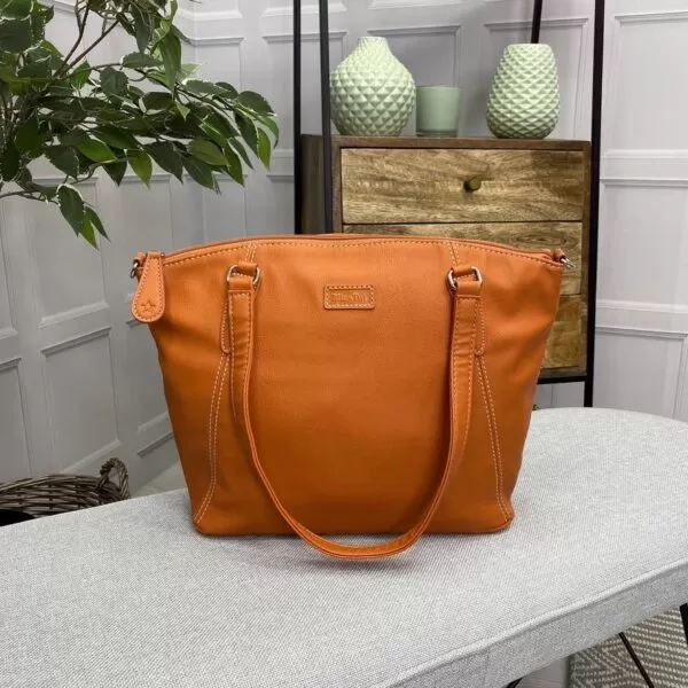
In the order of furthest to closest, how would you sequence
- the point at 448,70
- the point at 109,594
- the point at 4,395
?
the point at 448,70, the point at 4,395, the point at 109,594

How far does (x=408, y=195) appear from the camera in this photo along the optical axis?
1268 millimetres

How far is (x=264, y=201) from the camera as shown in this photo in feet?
5.99

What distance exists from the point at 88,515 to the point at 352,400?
1.10 feet

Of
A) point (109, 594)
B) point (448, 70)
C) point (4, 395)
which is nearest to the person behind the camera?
point (109, 594)

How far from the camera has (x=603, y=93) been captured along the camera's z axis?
61.9 inches

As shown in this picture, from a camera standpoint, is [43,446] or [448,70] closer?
[43,446]

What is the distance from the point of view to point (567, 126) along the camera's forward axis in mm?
1619

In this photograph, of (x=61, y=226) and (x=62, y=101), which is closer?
(x=62, y=101)

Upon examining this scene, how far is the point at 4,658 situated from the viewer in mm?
542

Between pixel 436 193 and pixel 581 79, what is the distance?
571 millimetres

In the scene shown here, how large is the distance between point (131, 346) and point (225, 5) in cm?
88

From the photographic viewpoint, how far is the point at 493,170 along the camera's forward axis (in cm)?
131

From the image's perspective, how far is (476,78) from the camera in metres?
1.64

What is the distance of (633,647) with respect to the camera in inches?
50.2

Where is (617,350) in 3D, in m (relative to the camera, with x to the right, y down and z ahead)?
(0.67, 0.02, 1.71)

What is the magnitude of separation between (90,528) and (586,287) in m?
1.06

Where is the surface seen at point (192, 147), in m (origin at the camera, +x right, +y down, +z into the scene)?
(-0.16, -0.21, 0.75)

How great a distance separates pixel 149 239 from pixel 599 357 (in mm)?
1126

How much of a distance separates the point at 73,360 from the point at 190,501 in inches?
31.0

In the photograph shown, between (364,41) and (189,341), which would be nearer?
(189,341)

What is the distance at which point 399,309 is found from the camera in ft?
2.18

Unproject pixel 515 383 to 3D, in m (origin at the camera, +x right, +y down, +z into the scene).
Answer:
(0.17, 0.04, 0.70)
